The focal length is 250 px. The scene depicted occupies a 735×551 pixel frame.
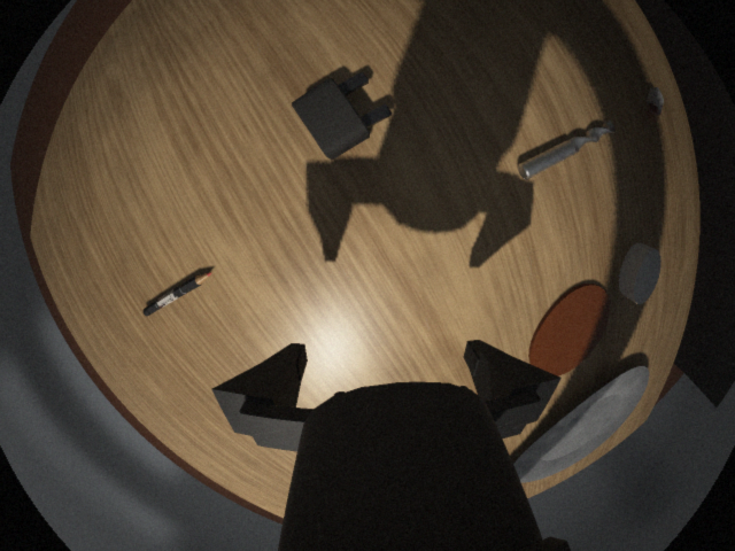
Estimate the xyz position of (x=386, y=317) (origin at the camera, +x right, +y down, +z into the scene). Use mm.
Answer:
(12, 27, 160)

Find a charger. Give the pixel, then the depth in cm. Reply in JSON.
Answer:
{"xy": [337, 115], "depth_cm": 10.0}

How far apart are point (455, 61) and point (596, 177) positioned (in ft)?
0.414

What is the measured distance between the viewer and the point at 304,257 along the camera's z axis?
14.7 centimetres

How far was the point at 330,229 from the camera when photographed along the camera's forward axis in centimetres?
14.1

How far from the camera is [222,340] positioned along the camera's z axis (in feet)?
0.573

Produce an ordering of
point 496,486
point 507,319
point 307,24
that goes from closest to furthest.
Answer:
point 496,486
point 307,24
point 507,319

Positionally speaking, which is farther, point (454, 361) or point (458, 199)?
point (454, 361)

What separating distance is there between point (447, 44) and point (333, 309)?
0.594 feet

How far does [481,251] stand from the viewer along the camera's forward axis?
14.2 centimetres

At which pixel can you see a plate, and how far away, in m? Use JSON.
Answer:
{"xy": [583, 427], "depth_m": 0.222}

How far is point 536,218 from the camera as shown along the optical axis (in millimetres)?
132

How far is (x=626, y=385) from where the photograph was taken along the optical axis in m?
0.185

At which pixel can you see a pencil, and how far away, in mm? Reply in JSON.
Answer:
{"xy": [176, 294], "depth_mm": 153}

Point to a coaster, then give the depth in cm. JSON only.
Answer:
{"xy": [570, 330], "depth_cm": 15.8}

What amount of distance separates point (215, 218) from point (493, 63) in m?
0.199

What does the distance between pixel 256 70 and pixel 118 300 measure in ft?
0.822

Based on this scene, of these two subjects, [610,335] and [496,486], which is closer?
[496,486]

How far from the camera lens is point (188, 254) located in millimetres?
149

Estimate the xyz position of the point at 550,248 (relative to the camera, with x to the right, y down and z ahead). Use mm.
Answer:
(124, -18, 139)

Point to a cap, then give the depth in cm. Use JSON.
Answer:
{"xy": [640, 272], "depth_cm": 12.0}

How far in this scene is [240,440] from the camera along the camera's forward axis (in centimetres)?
23.4
